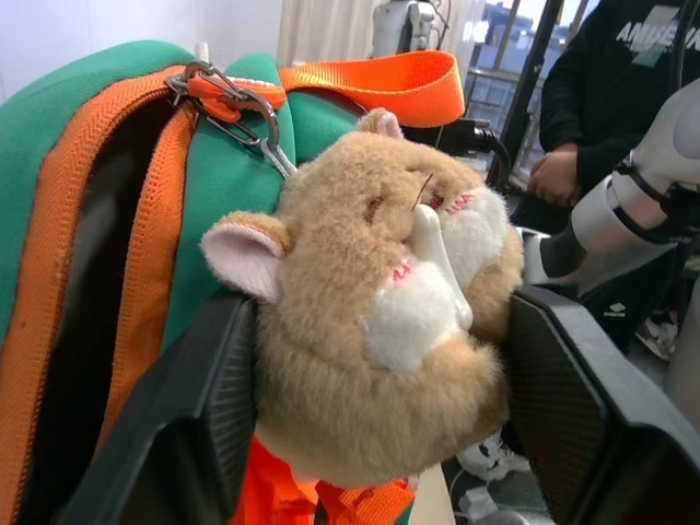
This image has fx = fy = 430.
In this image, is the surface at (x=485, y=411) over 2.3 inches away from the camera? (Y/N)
Y
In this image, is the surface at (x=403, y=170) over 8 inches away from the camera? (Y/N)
N
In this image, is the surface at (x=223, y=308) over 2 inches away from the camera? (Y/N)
Y
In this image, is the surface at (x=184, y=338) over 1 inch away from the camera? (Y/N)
Y
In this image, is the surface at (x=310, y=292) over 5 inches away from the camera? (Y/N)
N
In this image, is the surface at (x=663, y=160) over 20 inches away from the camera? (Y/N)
N
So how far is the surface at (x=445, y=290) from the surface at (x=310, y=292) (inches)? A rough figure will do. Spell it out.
one inch
